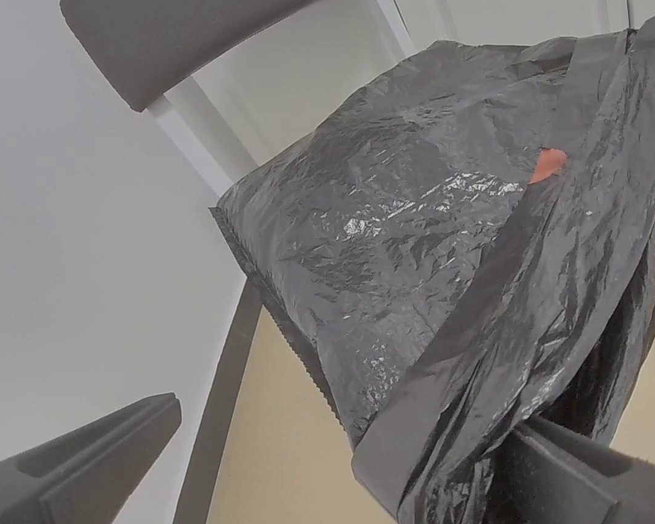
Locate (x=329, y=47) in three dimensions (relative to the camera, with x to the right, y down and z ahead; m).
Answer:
(0.005, -0.363, 0.470)

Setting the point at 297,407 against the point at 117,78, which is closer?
the point at 117,78

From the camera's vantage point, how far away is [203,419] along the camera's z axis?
0.662 m

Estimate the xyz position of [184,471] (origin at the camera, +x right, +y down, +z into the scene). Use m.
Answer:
(-0.306, 0.459, 0.580)

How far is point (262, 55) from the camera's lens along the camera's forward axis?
0.494 m

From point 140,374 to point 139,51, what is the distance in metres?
0.575

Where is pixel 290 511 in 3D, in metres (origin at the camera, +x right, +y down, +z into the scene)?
(-0.070, 0.493, 0.529)

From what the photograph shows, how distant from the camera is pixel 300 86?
21.01 inches

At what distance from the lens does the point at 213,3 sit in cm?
26.0

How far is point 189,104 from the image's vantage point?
541 mm

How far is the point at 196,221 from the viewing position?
796 millimetres

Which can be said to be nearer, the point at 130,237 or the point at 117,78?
the point at 117,78

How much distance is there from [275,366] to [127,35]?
738mm

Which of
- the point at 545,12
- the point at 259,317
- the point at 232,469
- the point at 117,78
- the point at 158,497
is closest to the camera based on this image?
the point at 117,78

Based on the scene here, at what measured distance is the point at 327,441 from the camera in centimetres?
59.8

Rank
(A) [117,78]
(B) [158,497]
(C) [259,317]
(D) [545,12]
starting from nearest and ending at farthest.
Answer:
1. (A) [117,78]
2. (D) [545,12]
3. (B) [158,497]
4. (C) [259,317]

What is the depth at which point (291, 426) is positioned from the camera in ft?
2.150

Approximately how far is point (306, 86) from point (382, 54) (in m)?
0.148

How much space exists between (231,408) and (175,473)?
21.5 centimetres

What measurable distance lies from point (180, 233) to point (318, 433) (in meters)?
0.563

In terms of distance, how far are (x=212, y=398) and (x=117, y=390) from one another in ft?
0.785

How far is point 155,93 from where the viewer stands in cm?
28.0

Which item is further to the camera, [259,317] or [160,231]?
[259,317]
